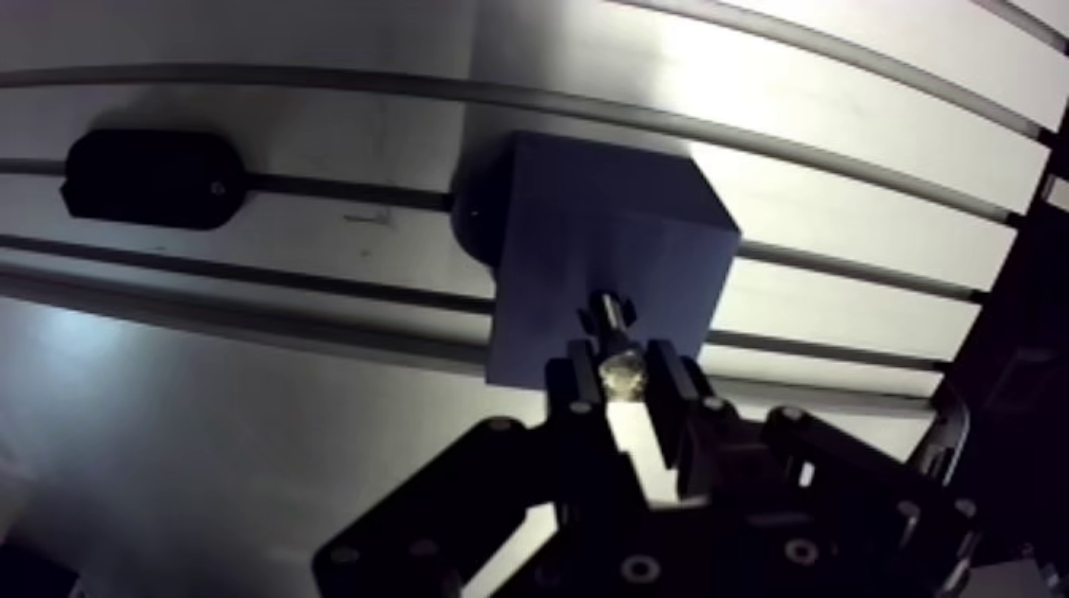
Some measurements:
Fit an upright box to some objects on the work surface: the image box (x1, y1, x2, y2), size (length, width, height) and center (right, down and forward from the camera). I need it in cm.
black plastic part: [62, 130, 248, 231], [9.9, 4.1, 1.8], [-17.5, -5.6, 23.5] cm

